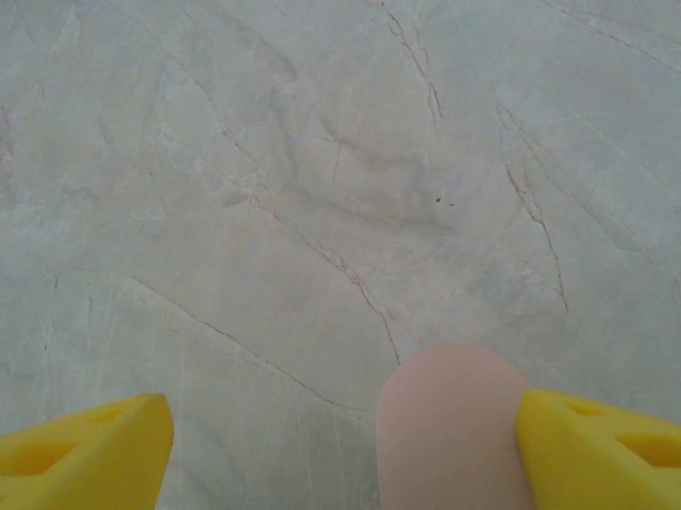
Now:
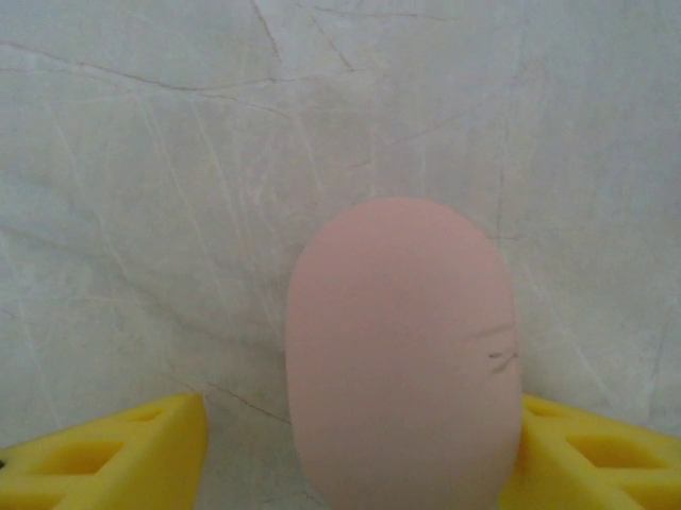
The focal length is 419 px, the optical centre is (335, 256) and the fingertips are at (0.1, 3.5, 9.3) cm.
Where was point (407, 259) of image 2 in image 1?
out of view
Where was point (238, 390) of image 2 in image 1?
out of view
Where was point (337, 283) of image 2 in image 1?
out of view
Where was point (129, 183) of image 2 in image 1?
[274, 463]
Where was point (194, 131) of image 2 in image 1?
[331, 436]
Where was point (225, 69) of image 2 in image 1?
[364, 396]
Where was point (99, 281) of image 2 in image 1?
out of view
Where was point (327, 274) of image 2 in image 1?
out of view
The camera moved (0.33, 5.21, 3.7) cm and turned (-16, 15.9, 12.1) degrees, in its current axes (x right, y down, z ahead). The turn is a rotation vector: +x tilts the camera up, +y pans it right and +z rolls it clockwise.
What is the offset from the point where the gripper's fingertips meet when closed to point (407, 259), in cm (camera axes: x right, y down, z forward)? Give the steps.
In image 1: out of view, so can't triangulate
Depth ~ 7.3 cm
Right of the camera = (x - centre x) * depth / focal length = (407 - 335) * 7.3 / 419 = 1.3 cm
Down from the camera = (y - centre y) * depth / focal length = (259 - 256) * 7.3 / 419 = 0.1 cm
From the fingertips = (right, down, depth) - fingertips = (1.3, 0.1, 7.3) - (0.1, 3.5, 9.3) = (1.2, -3.4, -2.0) cm
Would closing now pinch that exact spot? no
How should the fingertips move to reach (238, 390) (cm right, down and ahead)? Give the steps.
In image 1: out of view, so can't triangulate
Depth ~ 9.8 cm
Right of the camera = (x - centre x) * depth / focal length = (238 - 335) * 9.8 / 419 = -2.3 cm
Down from the camera = (y - centre y) * depth / focal length = (390 - 256) * 9.8 / 419 = 3.1 cm
From the fingertips = (right, down, depth) - fingertips = (-2.3, 3.1, 9.8) - (0.1, 3.5, 9.3) = (-2.4, -0.4, 0.5) cm
Would closing now pinch that exact spot? maybe
